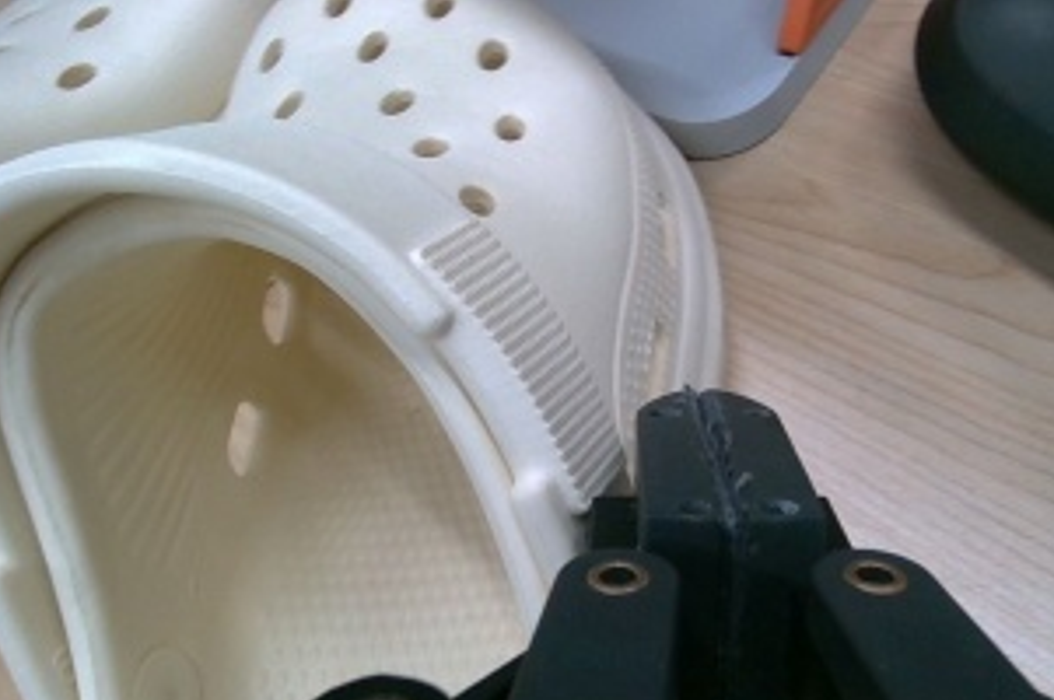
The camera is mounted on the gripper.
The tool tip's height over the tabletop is 2.1 in.
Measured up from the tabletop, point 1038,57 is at 1.1 in.
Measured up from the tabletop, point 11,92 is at 2.7 in.
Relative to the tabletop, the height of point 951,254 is 0.0 in.
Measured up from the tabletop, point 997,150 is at 0.7 in.
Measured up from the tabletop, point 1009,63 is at 1.0 in.
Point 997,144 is 0.8 in above the tabletop.
